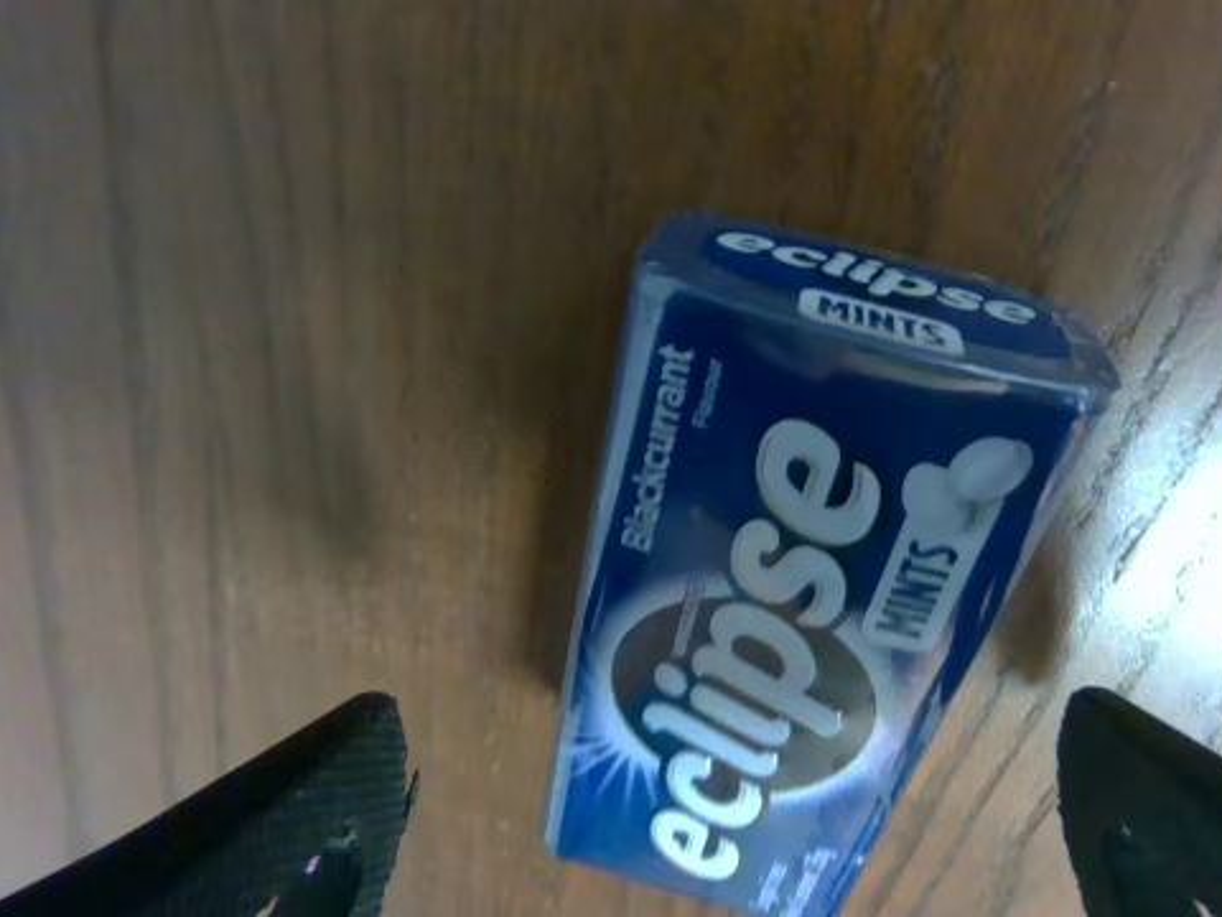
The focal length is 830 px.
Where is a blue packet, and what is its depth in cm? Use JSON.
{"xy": [861, 396], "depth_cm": 6.4}
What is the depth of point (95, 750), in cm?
14.4
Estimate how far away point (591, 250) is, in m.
0.086
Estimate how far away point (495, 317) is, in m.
0.091
